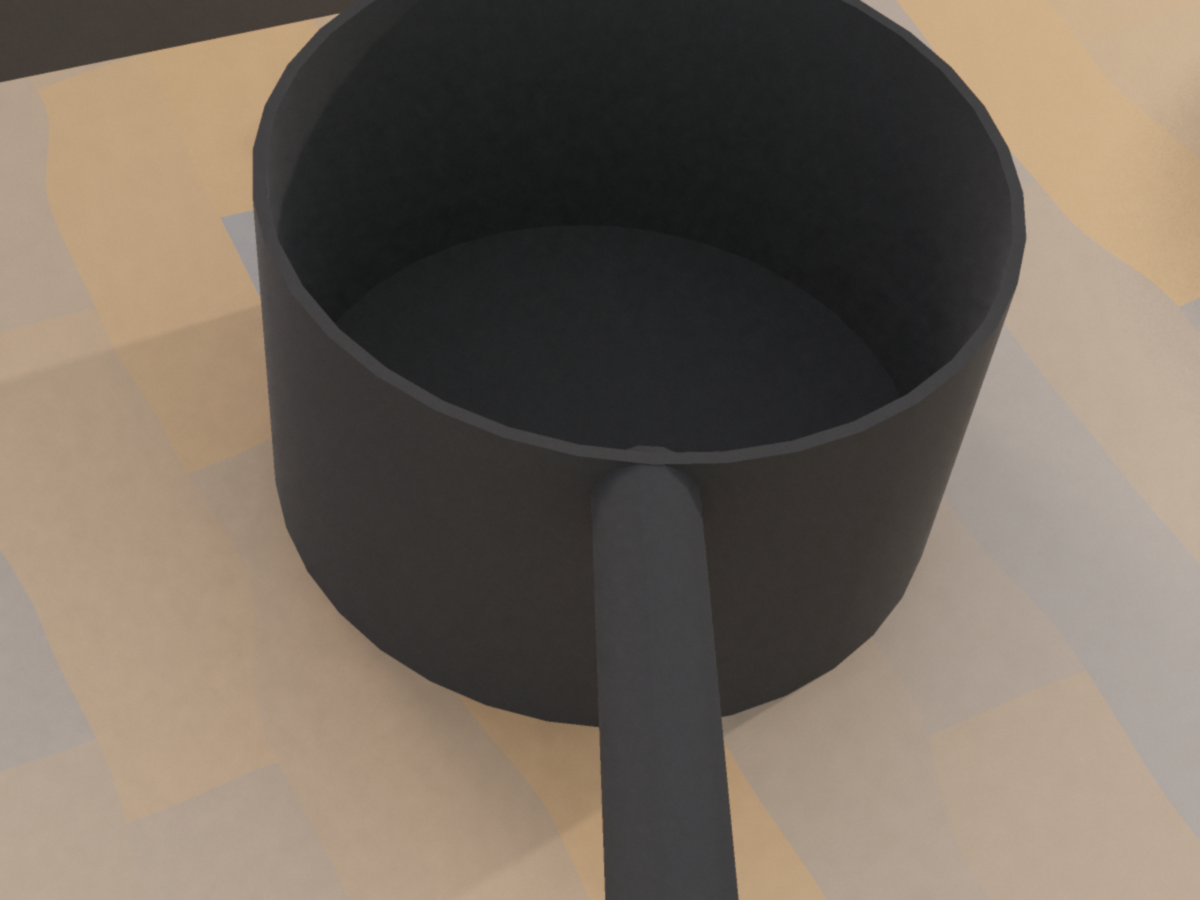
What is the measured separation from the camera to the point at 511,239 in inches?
23.99

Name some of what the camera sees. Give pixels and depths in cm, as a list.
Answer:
- pot [626,312]: 59.5 cm

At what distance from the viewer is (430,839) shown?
490 mm

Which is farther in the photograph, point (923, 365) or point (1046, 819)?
point (923, 365)

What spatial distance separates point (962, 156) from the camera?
52.8cm

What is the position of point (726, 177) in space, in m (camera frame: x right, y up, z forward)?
(0.033, 0.072, 0.596)

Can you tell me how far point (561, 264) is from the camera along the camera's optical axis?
605 mm

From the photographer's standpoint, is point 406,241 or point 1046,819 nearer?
point 1046,819

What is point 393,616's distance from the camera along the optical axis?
19.98 inches

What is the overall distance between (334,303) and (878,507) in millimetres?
168

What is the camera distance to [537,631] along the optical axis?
1.597ft

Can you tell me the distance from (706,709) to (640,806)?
2.7 centimetres

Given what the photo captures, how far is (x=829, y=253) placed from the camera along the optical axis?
0.591 meters

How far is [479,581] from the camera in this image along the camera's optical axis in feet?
1.574

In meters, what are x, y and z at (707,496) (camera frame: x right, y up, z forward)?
(0.021, -0.009, 0.449)

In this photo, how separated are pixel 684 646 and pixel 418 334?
0.667 feet

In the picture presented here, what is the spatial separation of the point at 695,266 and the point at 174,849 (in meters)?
0.218

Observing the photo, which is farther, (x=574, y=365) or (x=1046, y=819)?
(x=574, y=365)
